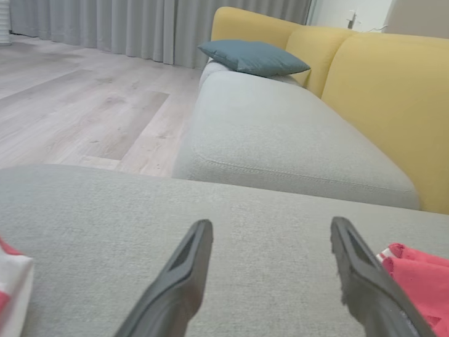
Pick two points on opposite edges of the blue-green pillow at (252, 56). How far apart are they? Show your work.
Physical size ≈ 65.8 cm
Edges: (198, 46), (309, 68)
Apparent size = √((309 - 198)² + (68 - 46)²) = 113 px
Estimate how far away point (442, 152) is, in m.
0.712
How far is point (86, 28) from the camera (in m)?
3.078
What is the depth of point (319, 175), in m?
0.635
